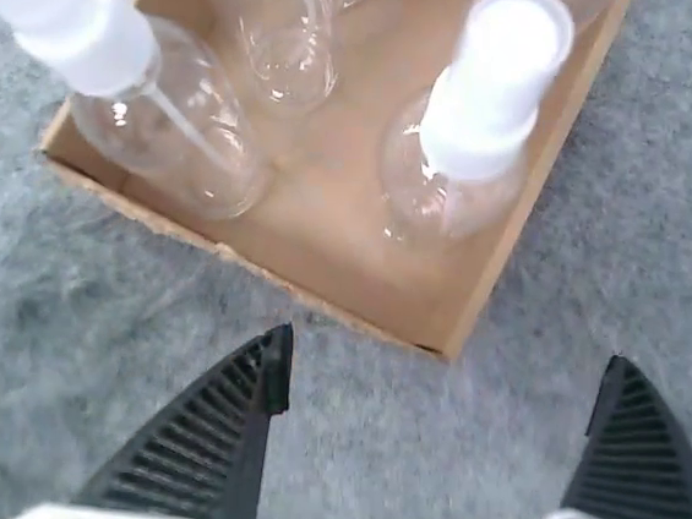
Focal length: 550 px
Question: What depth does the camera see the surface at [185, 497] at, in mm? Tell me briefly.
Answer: The depth is 84 mm.

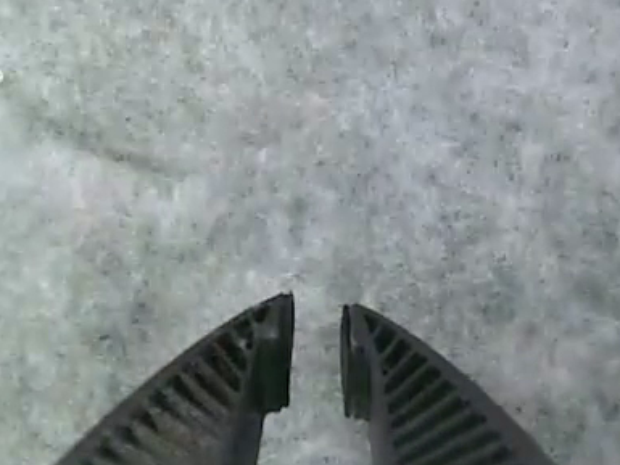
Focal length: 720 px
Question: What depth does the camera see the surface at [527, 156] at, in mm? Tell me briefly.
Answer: The depth is 150 mm.

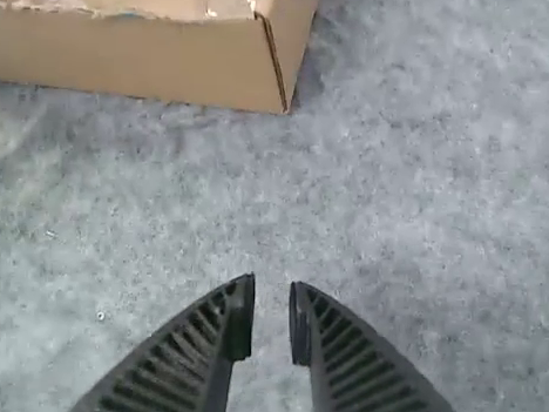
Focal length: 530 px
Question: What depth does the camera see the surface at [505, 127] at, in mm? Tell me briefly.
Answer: The depth is 189 mm.

